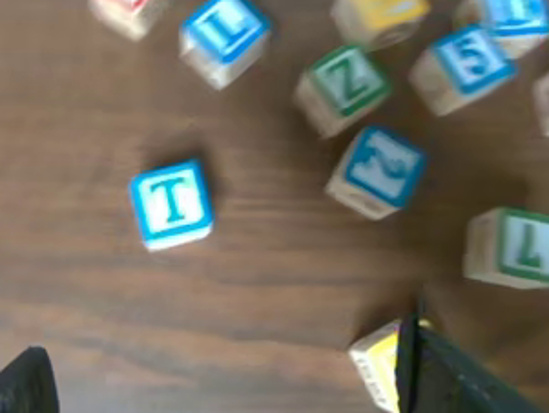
- pixel (x=194, y=189) range from camera: 255 millimeters
- pixel (x=500, y=105) range from camera: 317 millimeters
- camera-to-pixel (x=309, y=110) distance: 296 millimeters
- range to pixel (x=356, y=169): 268 millimeters
- pixel (x=356, y=169) ↔ pixel (x=500, y=105) distance: 101 millimeters
